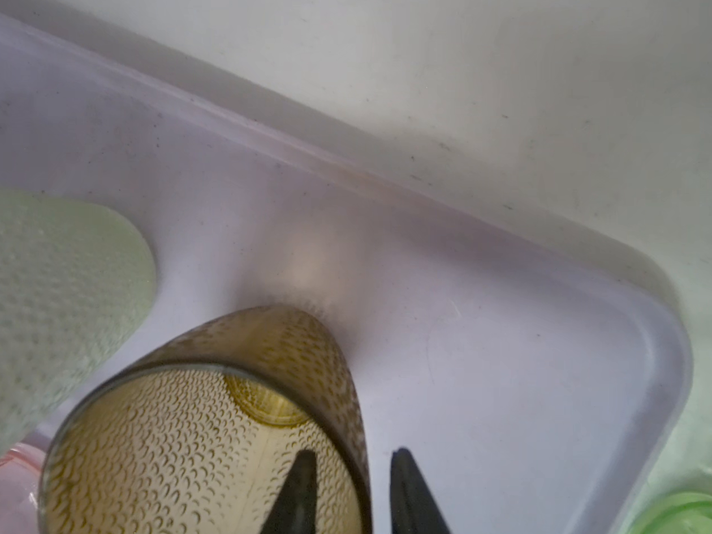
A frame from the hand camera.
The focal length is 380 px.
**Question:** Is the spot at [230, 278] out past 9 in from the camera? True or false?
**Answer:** false

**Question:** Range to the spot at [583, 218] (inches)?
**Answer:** It's about 5.7 in away.

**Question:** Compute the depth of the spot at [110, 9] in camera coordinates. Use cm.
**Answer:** It's about 13.7 cm away.

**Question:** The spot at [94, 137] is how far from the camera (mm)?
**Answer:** Roughly 143 mm from the viewpoint.

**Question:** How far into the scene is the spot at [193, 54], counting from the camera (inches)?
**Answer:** About 5.5 in from the camera.

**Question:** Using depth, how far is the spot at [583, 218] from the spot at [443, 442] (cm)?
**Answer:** About 10.1 cm.

